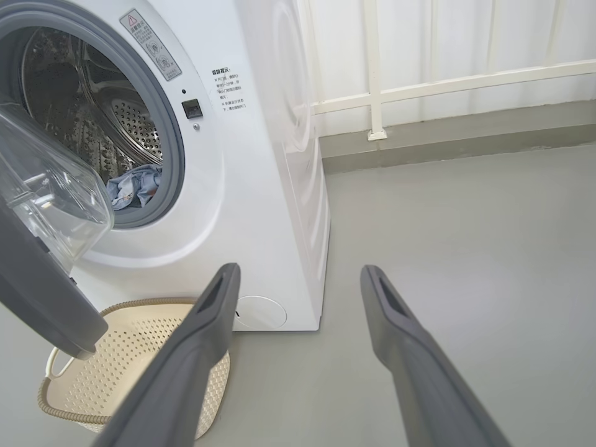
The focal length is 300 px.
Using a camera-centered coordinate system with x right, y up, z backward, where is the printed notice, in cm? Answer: (-7.1, 15.0, -34.9)
